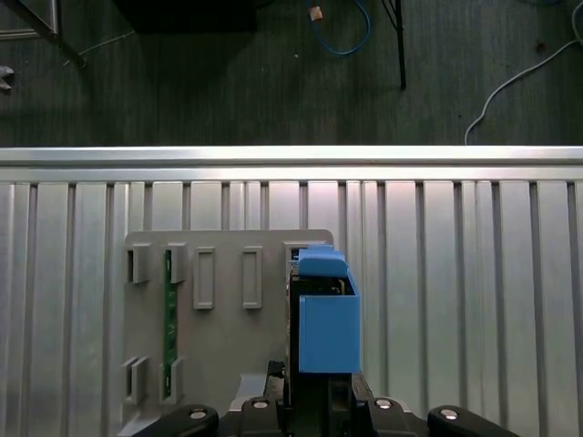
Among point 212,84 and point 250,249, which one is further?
point 212,84

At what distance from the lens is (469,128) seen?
4.005 feet

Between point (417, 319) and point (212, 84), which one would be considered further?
point (212, 84)

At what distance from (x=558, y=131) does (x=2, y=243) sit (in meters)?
1.53

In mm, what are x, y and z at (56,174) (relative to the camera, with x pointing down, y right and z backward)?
(-50, -242, -367)

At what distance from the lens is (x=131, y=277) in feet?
1.11

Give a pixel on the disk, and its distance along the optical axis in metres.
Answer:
(325, 330), 0.117 metres

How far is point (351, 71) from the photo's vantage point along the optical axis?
4.018 feet

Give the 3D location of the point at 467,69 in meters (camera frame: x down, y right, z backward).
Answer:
(-0.531, 0.608, -1.234)

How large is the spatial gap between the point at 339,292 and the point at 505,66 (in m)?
1.44

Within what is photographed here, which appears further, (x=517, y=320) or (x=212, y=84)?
(x=212, y=84)

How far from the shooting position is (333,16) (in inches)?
48.60

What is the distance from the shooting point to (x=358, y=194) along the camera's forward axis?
1.217 ft

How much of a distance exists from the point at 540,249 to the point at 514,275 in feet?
0.13

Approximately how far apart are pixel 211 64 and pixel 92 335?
3.553ft

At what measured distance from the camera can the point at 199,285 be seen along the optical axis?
1.135ft

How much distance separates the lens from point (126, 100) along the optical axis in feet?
3.97

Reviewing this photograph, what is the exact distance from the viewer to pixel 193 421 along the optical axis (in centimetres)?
9.8
